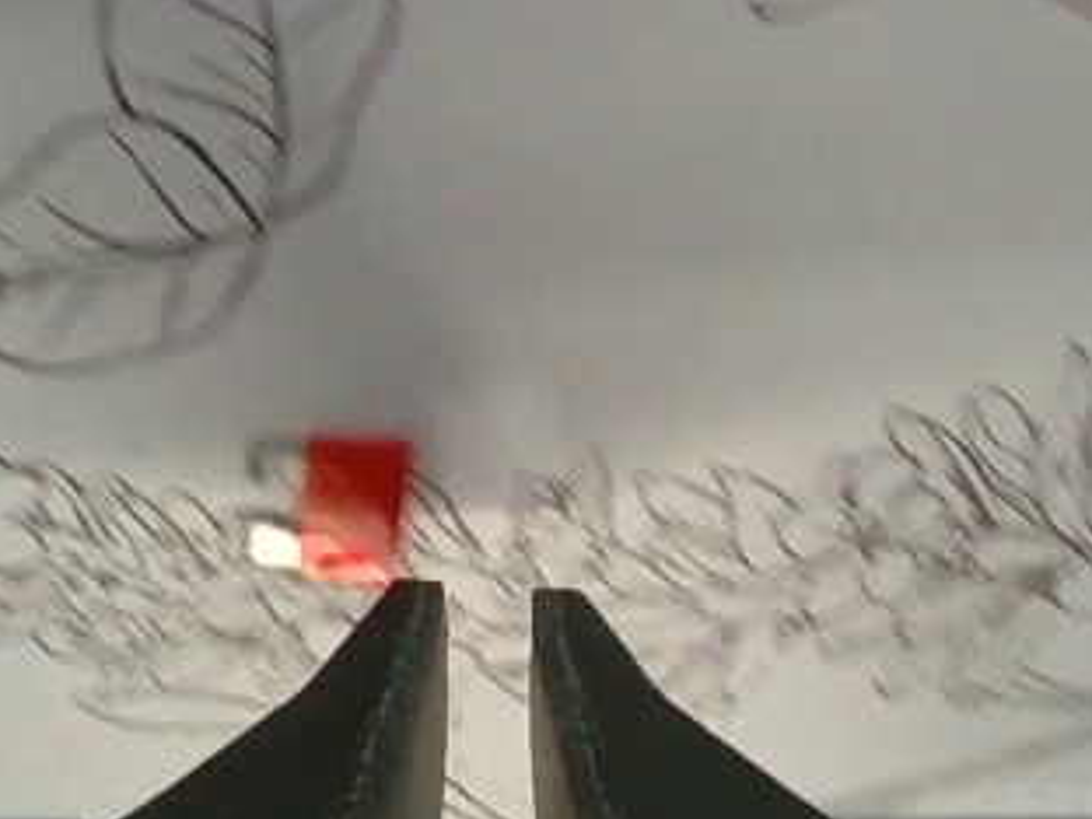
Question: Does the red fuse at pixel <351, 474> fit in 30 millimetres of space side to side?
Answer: Yep

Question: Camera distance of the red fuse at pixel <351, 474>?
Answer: Looks like 159 millimetres.

